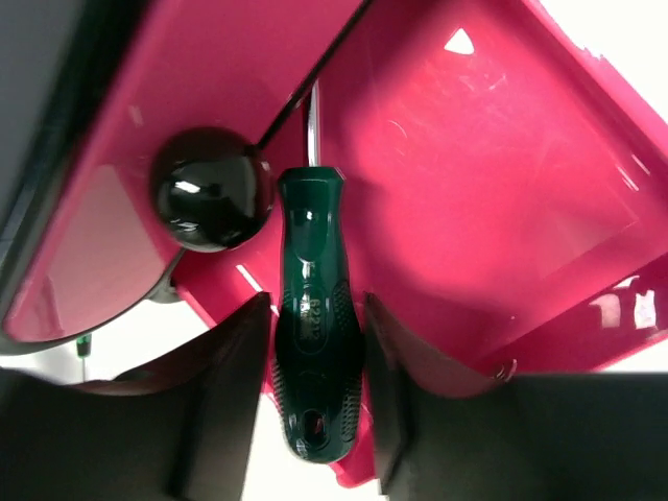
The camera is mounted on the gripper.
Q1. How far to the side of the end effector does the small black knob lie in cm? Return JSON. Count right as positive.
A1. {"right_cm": -2.2}

